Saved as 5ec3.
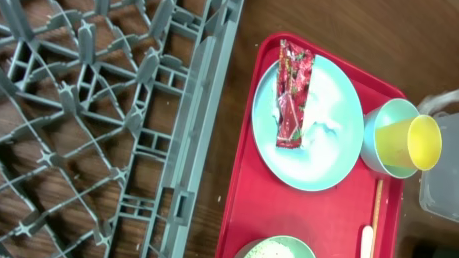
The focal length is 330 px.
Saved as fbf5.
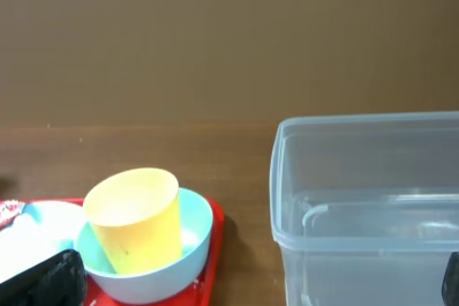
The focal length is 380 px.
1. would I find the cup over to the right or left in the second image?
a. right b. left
b. left
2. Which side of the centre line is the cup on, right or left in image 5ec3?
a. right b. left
a. right
